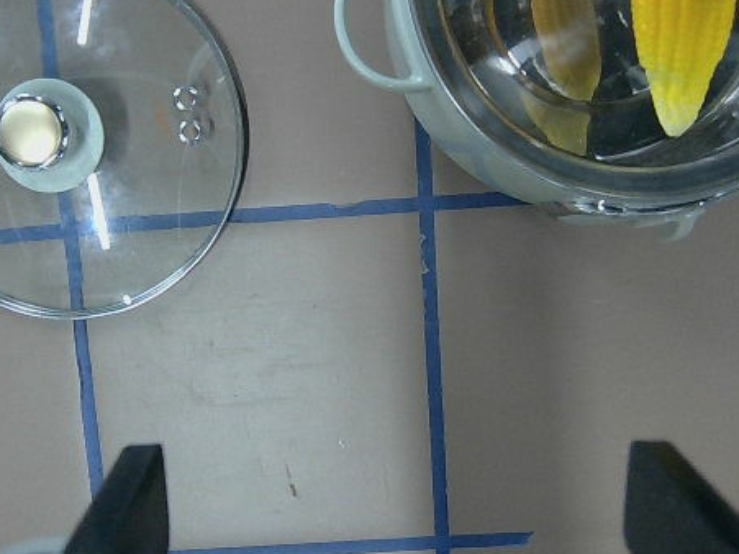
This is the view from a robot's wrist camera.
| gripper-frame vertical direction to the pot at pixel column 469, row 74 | Up. |
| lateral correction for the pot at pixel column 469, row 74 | Right. |
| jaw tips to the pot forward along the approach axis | 9.2 inches. |
